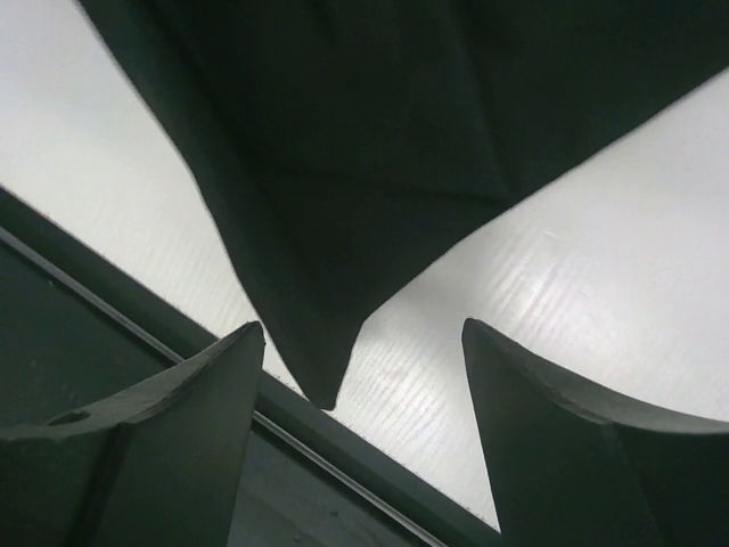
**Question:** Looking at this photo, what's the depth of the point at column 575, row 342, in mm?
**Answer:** approximately 247 mm

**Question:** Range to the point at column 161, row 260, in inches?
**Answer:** approximately 11 in

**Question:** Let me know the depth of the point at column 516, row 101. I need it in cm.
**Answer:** approximately 24 cm

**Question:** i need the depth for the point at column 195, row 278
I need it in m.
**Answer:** approximately 0.29 m

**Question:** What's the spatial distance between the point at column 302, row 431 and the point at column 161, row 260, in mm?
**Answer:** approximately 145 mm

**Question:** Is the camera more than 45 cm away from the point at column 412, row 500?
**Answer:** nope

